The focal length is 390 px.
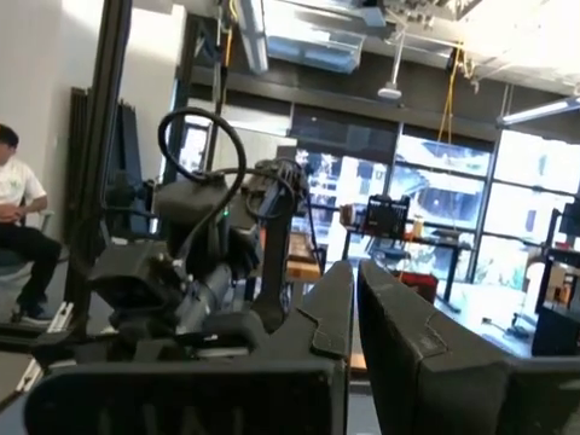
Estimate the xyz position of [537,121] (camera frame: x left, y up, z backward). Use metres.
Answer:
(-3.335, 1.299, -4.991)

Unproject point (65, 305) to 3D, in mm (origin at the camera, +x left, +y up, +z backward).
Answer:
(440, -173, -816)

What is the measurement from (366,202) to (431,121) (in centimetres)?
140.4

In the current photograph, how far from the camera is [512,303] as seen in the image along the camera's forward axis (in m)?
4.803

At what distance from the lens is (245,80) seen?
5.129m

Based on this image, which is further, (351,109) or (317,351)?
(351,109)

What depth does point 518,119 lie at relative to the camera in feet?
15.991

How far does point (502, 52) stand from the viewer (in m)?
4.311

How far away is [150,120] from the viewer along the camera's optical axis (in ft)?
15.433

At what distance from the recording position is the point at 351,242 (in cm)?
482.1

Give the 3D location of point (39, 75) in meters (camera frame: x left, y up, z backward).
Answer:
(2.417, 1.378, -4.020)

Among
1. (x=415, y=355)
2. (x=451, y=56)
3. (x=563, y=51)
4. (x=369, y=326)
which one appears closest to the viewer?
(x=415, y=355)

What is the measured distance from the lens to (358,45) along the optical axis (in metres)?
4.494

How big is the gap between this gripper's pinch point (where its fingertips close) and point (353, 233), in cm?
468.0

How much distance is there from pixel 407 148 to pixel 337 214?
4.196 ft

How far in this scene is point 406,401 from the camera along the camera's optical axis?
6.4cm

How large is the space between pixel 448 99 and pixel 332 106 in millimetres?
1532

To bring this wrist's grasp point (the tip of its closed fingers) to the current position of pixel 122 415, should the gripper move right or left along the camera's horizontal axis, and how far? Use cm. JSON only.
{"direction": "left", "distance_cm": 3.6}

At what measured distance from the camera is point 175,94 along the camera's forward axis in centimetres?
474.7

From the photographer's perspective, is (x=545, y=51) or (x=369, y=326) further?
(x=545, y=51)

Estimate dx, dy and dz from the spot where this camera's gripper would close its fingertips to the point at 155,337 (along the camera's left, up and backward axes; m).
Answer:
(0.121, -0.072, -0.198)

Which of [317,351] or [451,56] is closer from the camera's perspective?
[317,351]

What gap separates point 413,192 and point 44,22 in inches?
174.22

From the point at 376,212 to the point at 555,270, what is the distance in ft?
6.935

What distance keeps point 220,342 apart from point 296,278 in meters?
1.269

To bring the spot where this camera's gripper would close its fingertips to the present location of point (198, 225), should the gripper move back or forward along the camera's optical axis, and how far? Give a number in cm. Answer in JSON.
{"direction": "forward", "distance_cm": 23.4}

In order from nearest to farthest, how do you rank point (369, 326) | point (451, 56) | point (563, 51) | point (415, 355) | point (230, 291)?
point (415, 355), point (369, 326), point (230, 291), point (563, 51), point (451, 56)
